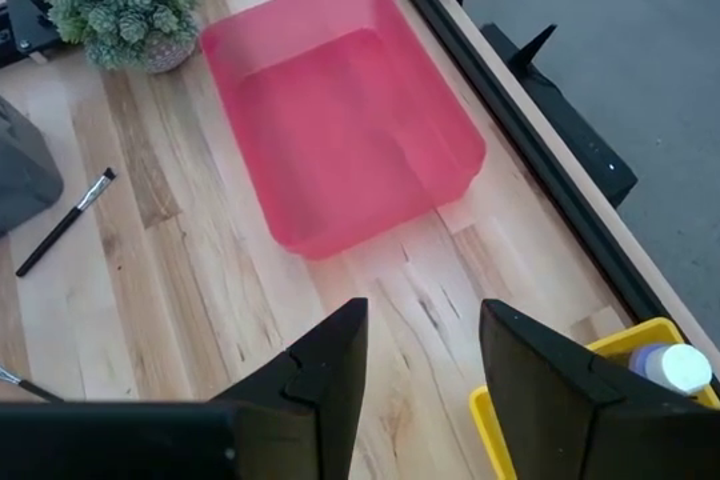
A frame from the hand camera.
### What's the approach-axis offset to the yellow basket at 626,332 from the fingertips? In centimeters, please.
Approximately 16.6 centimeters.

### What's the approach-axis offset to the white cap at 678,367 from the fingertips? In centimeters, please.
Approximately 11.4 centimeters.

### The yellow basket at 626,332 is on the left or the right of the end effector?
Confirmed: right.

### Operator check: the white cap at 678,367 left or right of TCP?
Right, no doubt.

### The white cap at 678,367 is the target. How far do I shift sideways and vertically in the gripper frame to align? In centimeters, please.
The sideways and vertical offset from the gripper's axis to the white cap at 678,367 is 15.9 centimeters to the right and 10.0 centimeters down.

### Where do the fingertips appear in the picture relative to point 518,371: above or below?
The fingertips appear above point 518,371 in the picture.

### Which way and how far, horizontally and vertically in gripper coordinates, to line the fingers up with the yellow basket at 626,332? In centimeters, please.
Shift 15.7 centimeters to the right and 10.9 centimeters down.

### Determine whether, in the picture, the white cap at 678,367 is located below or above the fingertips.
The white cap at 678,367 appears below the fingertips in the picture.

